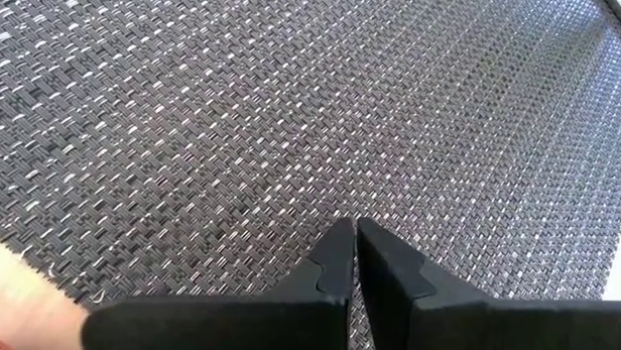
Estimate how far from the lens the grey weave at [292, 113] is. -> 0.119m
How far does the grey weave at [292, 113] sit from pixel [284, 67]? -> 0.019m
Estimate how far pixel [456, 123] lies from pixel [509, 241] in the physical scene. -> 0.057m
